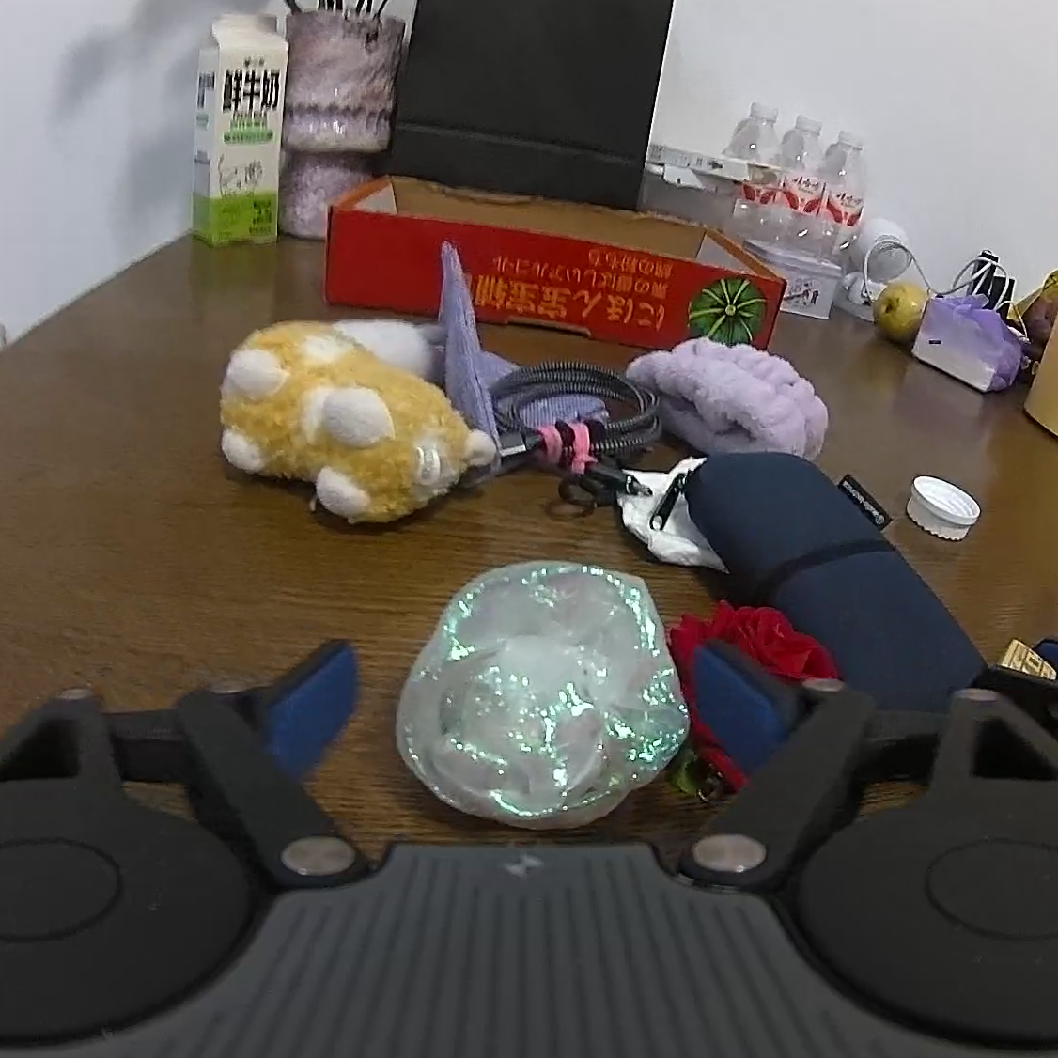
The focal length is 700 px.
[request] Suppose the milk carton located at (x=244, y=57) gets bumped rightward in the photo. Does that move it toward the centre?
[reply] Yes.
[request] Before grasping, the arm should get the yellow plush toy into the image centre. Should the camera yaw left or right?
[reply] Left.
